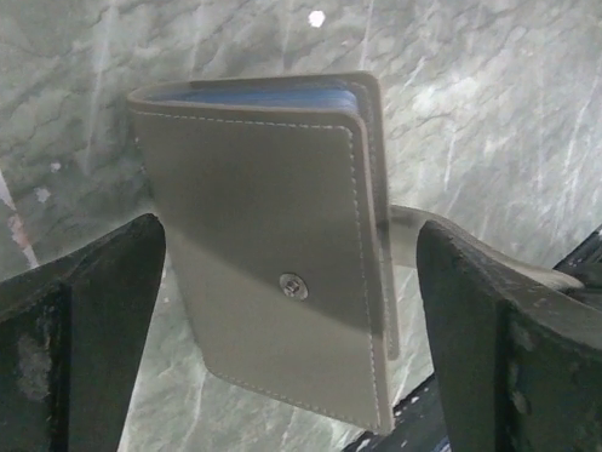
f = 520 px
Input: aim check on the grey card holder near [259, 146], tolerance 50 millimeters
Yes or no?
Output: Yes.
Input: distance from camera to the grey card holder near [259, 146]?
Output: Looks like 129 millimeters.
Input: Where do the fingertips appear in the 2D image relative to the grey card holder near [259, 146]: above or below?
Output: In the 2D image, the fingertips are below the grey card holder near [259, 146].
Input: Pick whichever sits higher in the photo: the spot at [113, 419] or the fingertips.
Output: In the photo, the fingertips appear higher than the spot at [113, 419].
